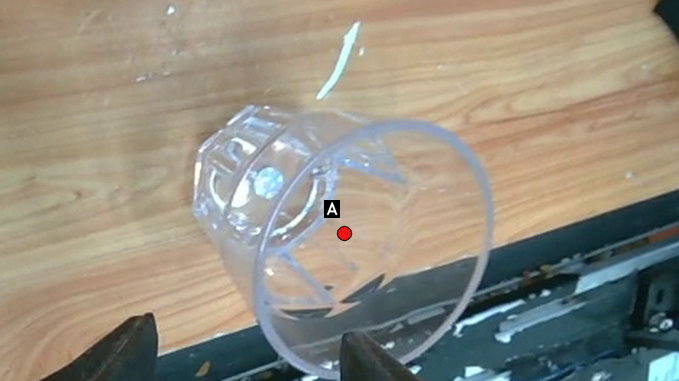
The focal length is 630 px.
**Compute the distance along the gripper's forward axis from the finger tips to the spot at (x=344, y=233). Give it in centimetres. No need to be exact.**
roughly 11 centimetres

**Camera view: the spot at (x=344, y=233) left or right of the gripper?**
right

